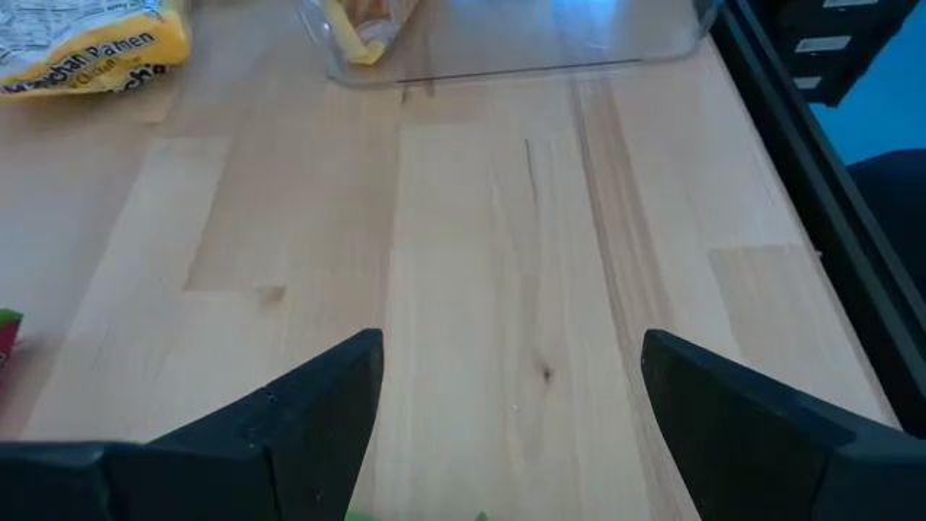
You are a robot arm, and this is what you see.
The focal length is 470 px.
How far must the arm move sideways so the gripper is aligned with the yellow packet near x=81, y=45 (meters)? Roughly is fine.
Left: 0.22 m.

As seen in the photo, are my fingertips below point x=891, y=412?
No.

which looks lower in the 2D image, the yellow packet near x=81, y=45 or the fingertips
The fingertips.

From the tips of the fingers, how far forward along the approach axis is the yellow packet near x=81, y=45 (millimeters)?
Approx. 179 mm.

